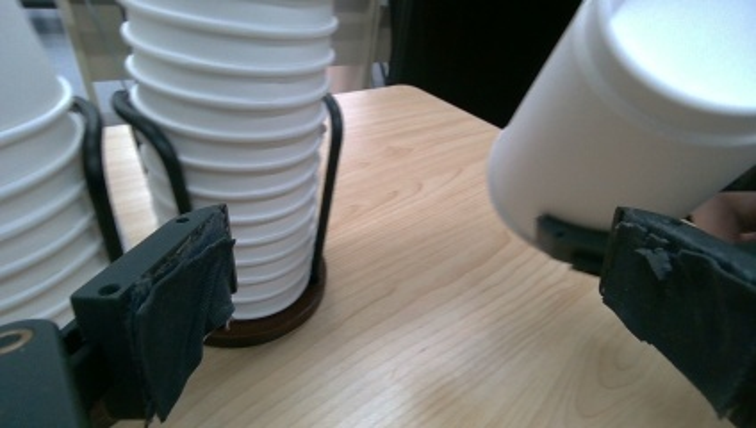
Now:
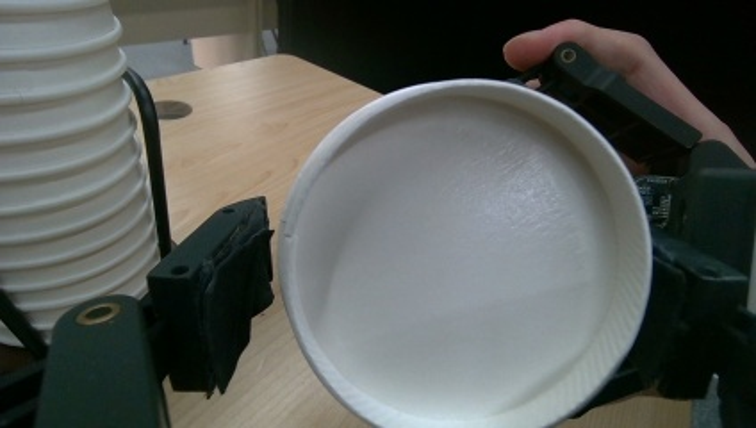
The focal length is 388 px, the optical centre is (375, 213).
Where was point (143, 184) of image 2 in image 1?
[315, 190]
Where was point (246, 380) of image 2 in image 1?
[378, 384]
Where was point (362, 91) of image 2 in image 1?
[480, 125]
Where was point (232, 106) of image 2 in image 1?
[361, 128]
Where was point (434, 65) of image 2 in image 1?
hidden
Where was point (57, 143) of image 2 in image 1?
[278, 144]
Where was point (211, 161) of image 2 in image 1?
[343, 176]
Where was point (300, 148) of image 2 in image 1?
[423, 173]
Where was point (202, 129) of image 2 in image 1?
hidden
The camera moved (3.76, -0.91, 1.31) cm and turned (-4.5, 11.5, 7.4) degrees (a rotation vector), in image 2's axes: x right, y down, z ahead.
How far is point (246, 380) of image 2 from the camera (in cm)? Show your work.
Same point in image 1: (378, 384)
Lens distortion: small
With the camera's turn undone = (378, 384) rotated by (4.5, -11.5, -7.4) degrees = (320, 354)
Disparity in x = 320 - 246 = 74 px
Pixels from centre = 320 - 375 = -55 px
Depth = (focal length * move right - pixels from centre * move ahead) / disparity = (388 * 3.76 - (-55) * 1.31) / 74 = (1458.88 - (-72.05)) / 74 = 1530.93 / 74 = 20.7 cm
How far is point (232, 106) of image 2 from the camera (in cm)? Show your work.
Same point in image 1: (361, 128)
Lens distortion: small
With the camera's turn undone = (361, 128) rotated by (4.5, -11.5, -7.4) degrees = (267, 100)
Disparity in x = 267 - 232 = 35 px
Pixels from centre = 267 - 375 = -108 px
Depth = (focal length * move right - pixels from centre * move ahead) / disparity = (388 * 3.76 - (-108) * 1.31) / 35 = (1458.88 - (-141.48)) / 35 = 1600.36 / 35 = 45.7 cm
